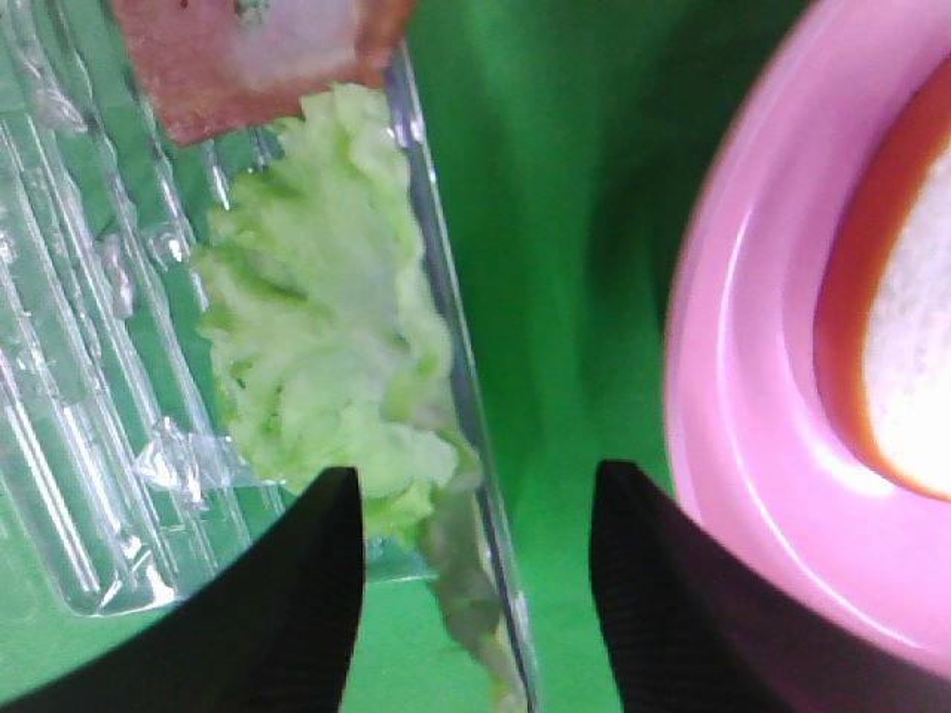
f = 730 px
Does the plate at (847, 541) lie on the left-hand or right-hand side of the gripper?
Going by the photo, right.

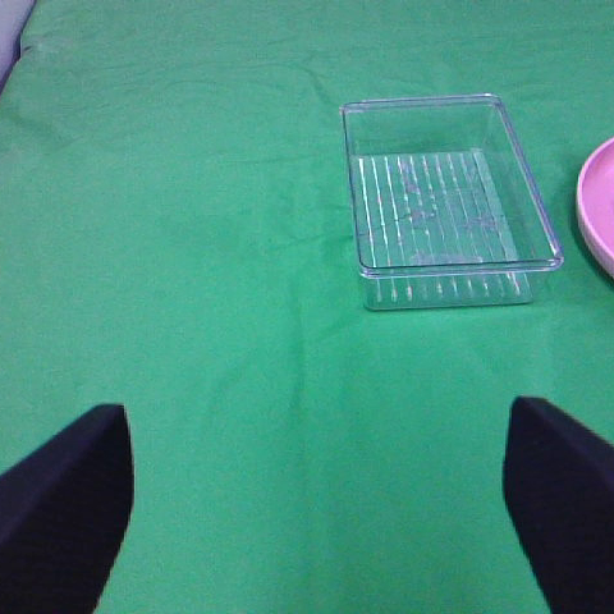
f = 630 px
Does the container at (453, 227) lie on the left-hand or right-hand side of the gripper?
Going by the photo, right.

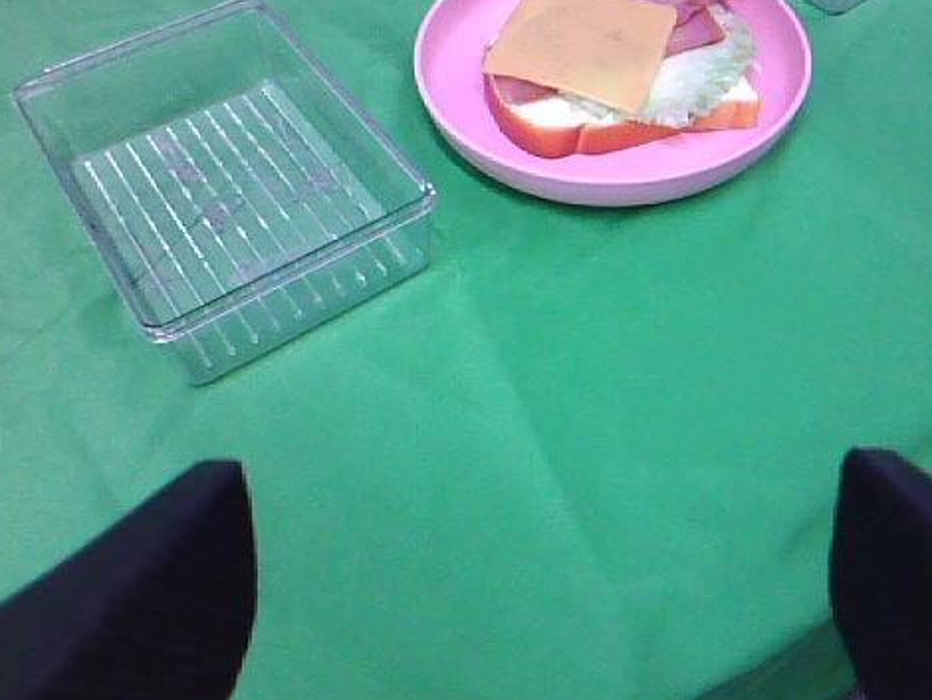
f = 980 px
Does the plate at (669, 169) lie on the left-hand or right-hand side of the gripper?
Going by the photo, right.

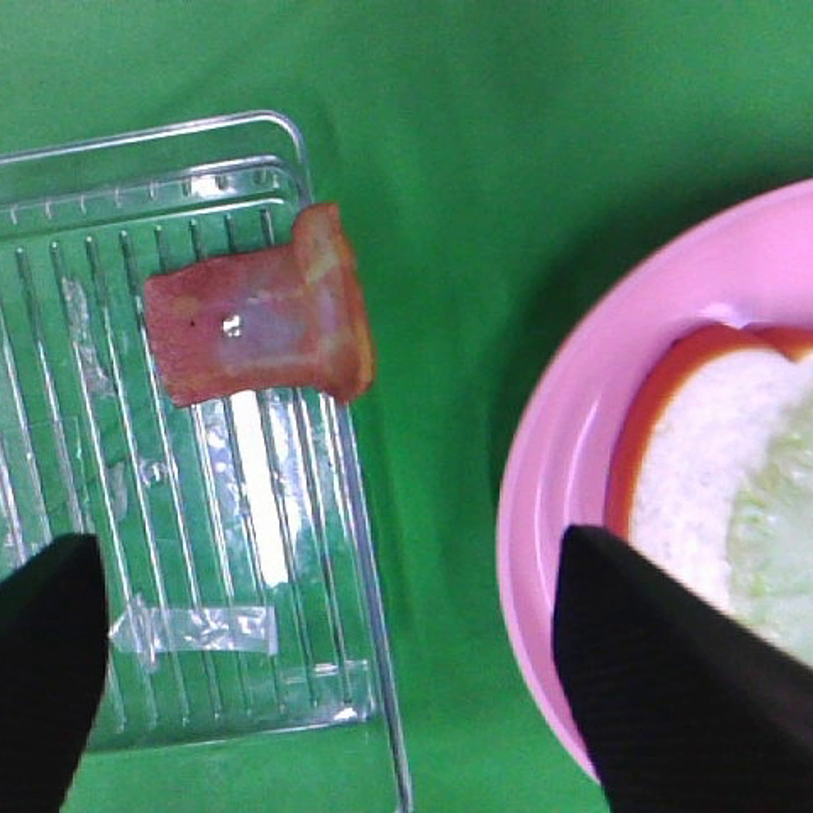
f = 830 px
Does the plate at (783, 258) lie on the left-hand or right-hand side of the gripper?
Going by the photo, right.

